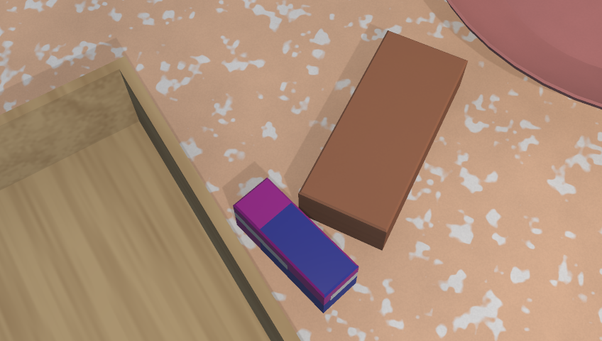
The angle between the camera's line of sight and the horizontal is 62 deg.
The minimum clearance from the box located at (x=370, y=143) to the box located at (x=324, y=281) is 0.4 cm.
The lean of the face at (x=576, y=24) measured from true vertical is 90 deg.
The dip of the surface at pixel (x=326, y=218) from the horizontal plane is 90 deg.
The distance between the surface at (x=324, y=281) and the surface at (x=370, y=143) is 6.0 cm.
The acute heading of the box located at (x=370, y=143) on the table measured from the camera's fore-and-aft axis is 27 deg.
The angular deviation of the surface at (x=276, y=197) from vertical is 90 deg.
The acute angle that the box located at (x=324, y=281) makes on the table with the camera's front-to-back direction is 42 deg.
